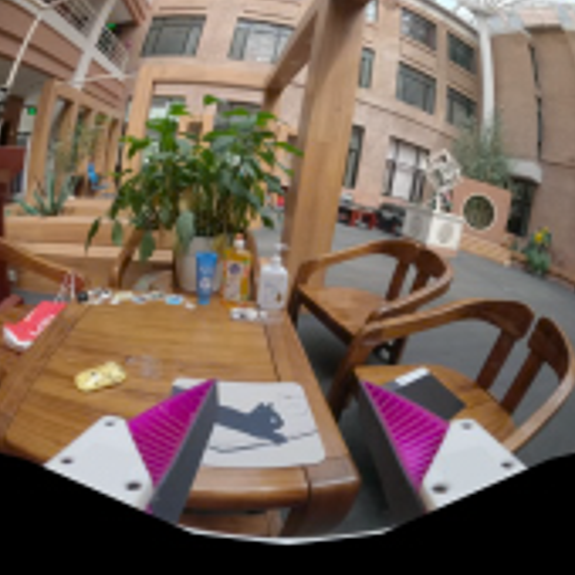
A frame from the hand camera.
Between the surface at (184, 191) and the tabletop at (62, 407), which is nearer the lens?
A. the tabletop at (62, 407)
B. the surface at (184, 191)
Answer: A.
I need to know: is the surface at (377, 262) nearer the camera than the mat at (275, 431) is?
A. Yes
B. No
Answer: B.
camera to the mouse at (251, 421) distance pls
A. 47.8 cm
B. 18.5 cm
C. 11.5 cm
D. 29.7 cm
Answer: A.
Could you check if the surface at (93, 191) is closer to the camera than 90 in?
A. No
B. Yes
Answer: A.
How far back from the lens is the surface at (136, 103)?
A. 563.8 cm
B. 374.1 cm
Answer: B.
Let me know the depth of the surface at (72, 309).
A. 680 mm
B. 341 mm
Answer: A.
